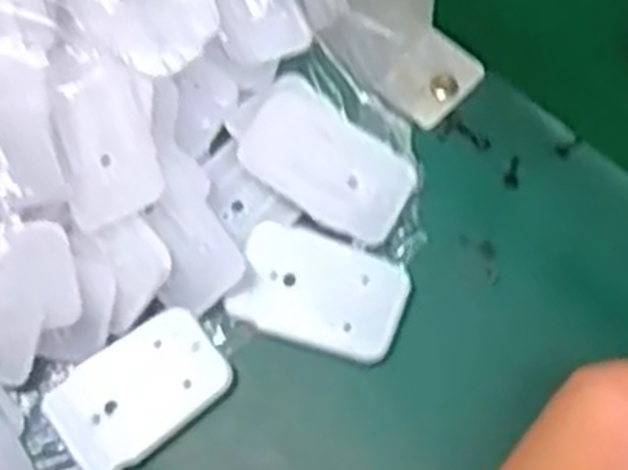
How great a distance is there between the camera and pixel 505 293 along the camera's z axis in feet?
1.412

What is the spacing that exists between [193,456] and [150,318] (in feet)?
0.190

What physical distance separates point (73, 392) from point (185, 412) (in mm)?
45

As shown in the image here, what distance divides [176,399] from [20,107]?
129mm

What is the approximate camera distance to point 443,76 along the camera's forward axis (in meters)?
0.463

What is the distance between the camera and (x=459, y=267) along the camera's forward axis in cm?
43.5

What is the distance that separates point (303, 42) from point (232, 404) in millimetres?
158

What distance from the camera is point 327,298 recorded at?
0.427 metres

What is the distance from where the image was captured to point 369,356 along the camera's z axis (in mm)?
420

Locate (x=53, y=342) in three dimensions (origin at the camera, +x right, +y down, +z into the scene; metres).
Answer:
(-0.103, 0.043, 0.429)

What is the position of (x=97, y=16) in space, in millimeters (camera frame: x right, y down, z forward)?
(-76, -77, 383)

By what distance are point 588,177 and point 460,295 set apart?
77 mm

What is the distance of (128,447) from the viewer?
1.354 feet

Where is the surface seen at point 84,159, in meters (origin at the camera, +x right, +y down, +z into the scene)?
(-0.089, -0.029, 0.419)

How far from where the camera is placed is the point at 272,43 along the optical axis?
0.454 meters

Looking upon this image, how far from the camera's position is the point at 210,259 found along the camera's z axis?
1.397 ft

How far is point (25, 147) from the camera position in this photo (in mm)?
431

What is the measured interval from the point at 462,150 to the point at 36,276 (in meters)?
0.182
